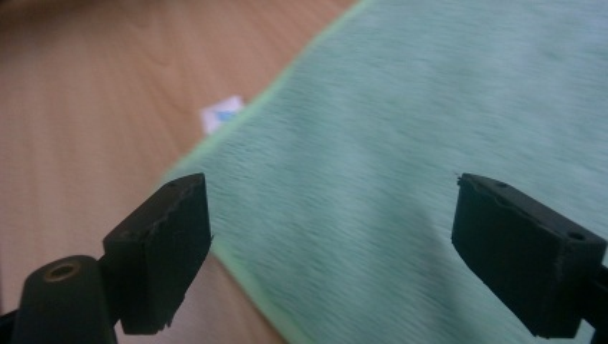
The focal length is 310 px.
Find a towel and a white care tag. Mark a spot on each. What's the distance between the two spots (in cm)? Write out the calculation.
Towel: at (439, 89), depth ≈ 14.9 cm
White care tag: at (215, 115), depth ≈ 15.5 cm
Offset in the image plane ≈ 11.0 cm
Depth offset = 15.5 - 14.9 = 0.6 cm
Straight-line distance = √(offset in the image plane² + depth offset²) = √(11.0² + 0.6²) = 11.0 cm
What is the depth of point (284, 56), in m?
0.169
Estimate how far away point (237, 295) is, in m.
0.116
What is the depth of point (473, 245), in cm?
8.5
